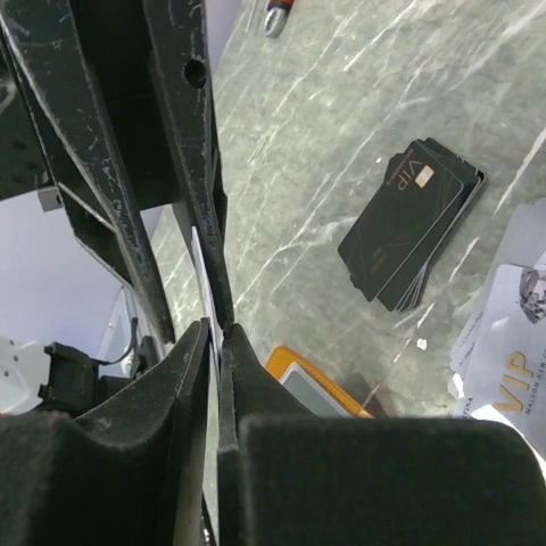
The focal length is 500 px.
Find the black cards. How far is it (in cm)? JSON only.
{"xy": [416, 221], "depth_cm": 27.4}
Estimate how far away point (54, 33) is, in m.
0.143
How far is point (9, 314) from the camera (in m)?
0.797
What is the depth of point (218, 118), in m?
0.605
